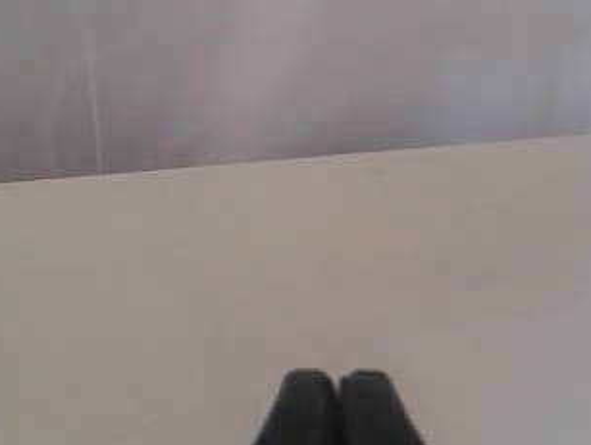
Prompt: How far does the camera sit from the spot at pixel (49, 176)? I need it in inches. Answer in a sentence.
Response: From the lens, the spot at pixel (49, 176) is about 30.6 inches away.

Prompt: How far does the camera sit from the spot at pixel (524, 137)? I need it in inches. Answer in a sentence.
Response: From the lens, the spot at pixel (524, 137) is about 35.6 inches away.

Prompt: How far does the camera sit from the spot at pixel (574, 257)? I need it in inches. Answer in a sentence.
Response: From the lens, the spot at pixel (574, 257) is about 26.0 inches away.

